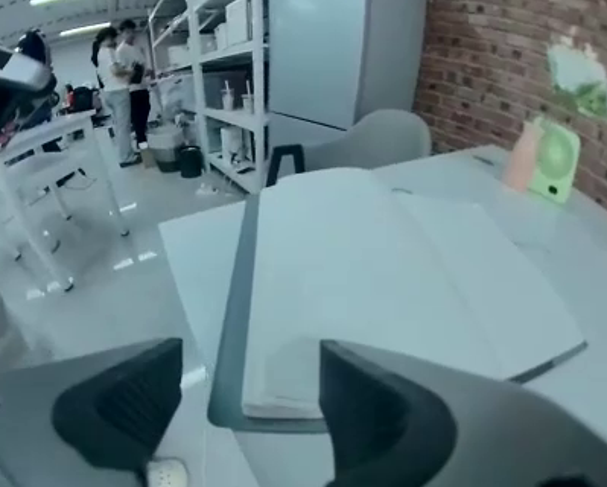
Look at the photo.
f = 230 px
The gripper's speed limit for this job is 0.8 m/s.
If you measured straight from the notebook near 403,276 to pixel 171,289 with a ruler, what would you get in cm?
115.5
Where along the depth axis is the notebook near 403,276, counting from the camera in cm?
14.6
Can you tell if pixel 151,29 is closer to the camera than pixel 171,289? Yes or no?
no
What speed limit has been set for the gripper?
0.8 m/s
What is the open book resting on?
A white table
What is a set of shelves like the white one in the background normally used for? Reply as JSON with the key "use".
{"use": "storing things"}
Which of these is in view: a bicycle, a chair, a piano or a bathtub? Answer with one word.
Chair
